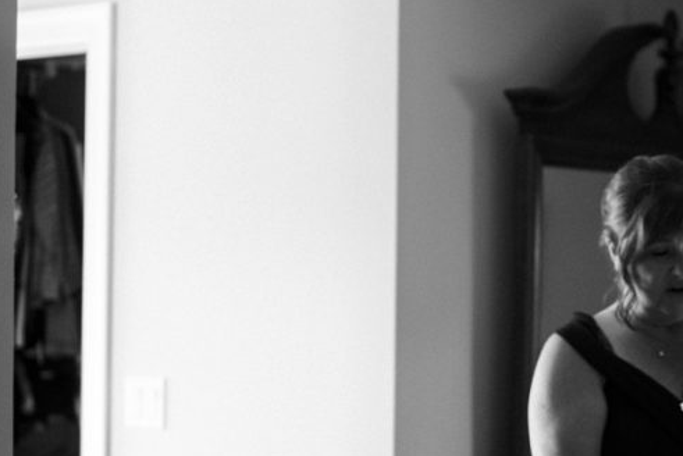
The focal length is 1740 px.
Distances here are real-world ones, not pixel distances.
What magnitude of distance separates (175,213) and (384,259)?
0.59 m

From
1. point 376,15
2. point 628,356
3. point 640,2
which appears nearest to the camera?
point 628,356

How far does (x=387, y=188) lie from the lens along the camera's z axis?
351 cm

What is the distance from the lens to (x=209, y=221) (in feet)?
12.5

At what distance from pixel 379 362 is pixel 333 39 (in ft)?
2.21

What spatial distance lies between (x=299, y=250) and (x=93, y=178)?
0.63m

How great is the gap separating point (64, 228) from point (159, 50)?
3.46 ft

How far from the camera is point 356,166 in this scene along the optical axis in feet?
11.7

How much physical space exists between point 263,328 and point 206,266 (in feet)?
0.70

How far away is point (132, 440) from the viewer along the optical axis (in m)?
3.95

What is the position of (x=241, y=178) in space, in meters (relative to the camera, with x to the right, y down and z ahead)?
(-0.21, -0.11, 3.76)

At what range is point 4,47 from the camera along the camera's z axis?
8.77ft

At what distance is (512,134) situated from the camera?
12.5 feet

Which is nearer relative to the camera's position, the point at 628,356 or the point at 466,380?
the point at 628,356

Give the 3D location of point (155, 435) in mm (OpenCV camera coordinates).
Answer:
(-416, 465, 3916)

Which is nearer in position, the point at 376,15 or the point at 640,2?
the point at 376,15

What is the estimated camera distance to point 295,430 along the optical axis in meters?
3.66

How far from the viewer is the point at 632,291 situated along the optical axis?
2.84m

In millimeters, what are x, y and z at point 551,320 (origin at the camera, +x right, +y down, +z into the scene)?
(463, 204, 3824)

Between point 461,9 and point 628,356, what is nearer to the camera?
point 628,356

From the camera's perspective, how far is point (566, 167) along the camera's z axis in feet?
12.6

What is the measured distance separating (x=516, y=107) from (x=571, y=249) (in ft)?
1.22

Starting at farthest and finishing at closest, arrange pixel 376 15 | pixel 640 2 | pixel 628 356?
1. pixel 640 2
2. pixel 376 15
3. pixel 628 356
